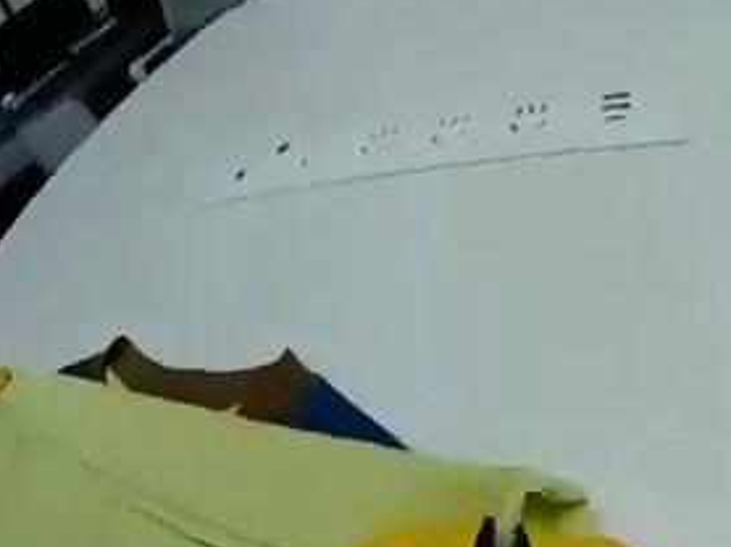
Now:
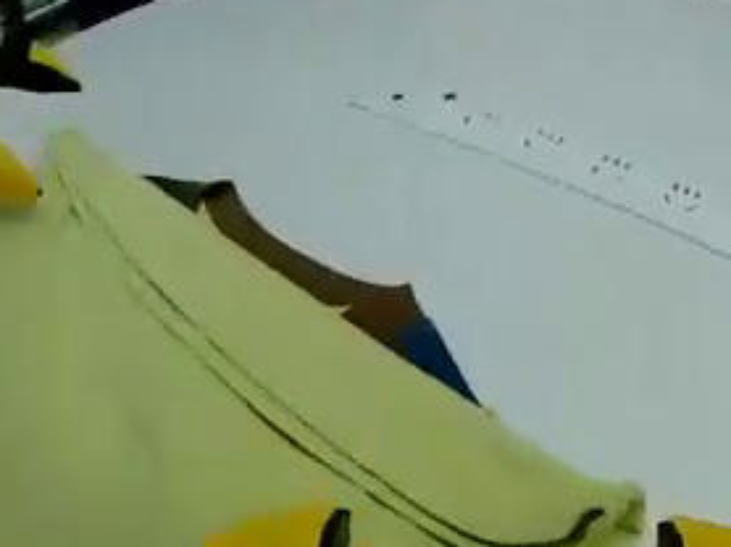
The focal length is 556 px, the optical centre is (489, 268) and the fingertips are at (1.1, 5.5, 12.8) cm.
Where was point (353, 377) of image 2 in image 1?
[264, 470]
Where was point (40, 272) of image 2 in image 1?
[16, 501]
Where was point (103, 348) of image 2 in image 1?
[79, 541]
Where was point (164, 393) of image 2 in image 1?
out of view
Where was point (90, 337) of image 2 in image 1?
[67, 537]
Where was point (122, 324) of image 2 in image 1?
[86, 517]
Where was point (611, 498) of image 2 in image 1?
[511, 492]
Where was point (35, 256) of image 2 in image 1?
[6, 493]
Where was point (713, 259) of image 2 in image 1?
[583, 159]
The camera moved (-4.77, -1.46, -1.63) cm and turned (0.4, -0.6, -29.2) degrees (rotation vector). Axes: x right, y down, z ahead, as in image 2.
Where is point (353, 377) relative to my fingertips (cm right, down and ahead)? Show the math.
Same point in image 1: (264, 470)
Lens distortion: too large to triangulate
Depth ≈ 18.1 cm
Right of the camera ≈ -4.6 cm
Down from the camera ≈ 3.7 cm
Offset = (right, down, depth) − fingertips = (-4.6, 3.7, 18.1) − (1.1, 5.5, 12.8) = (-5.7, -1.8, 5.3) cm
Is that point where the fingertips would close? no
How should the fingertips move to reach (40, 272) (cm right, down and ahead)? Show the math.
Same point in image 1: (16, 501)
Lens distortion: too large to triangulate
Depth ≈ 20.0 cm
Right of the camera ≈ -21.3 cm
Down from the camera ≈ 0.2 cm
Offset = (right, down, depth) − fingertips = (-21.3, 0.2, 20.0) − (1.1, 5.5, 12.8) = (-22.4, -5.3, 7.2) cm
Is that point where the fingertips would close? no
